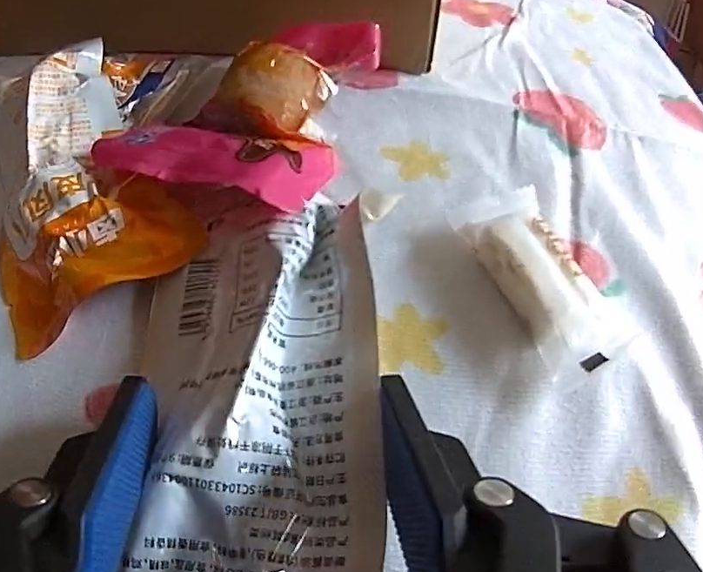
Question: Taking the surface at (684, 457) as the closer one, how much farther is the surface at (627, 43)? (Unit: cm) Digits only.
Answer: 14.3

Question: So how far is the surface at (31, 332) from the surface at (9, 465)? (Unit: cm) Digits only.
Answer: 3.5

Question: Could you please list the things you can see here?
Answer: I can see a silvery printed pouch between two gripper jaws, a white wrapped stick, orange and pink packages, a round brownish wrapped item, a cardboard-coloured box and a patterned cloth.

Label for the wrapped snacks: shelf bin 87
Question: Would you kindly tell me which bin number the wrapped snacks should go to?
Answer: The wrapped snacks should go to bin 87.

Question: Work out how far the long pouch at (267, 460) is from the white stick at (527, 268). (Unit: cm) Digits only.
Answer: 7.4

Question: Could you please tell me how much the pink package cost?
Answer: Sorry, I can't tell its price.

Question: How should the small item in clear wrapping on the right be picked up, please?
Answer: Gently, without squeezing too hard.

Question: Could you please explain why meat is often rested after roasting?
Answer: Resting helps the meat hold on to more of its juices when it is sliced.

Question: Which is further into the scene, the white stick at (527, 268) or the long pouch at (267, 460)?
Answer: white stick

